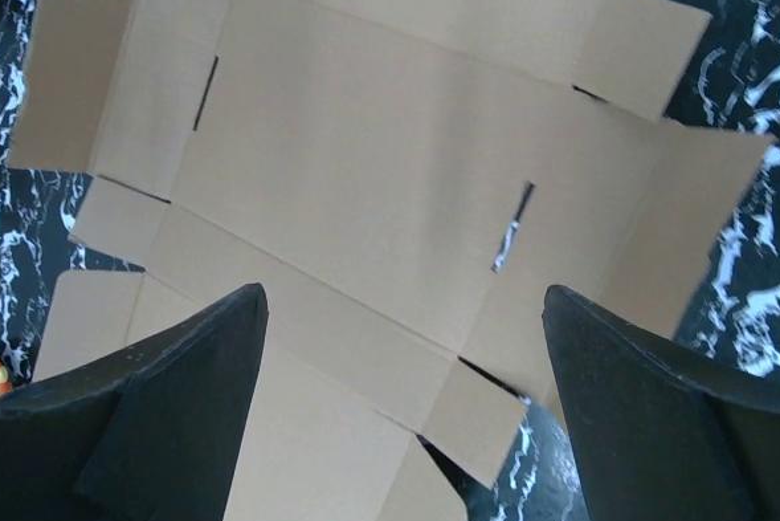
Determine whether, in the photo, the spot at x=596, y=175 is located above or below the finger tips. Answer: above
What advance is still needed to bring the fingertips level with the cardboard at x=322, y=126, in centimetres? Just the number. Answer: 20.9
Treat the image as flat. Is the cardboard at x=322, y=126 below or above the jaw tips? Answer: above
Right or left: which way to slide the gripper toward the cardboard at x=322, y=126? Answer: left
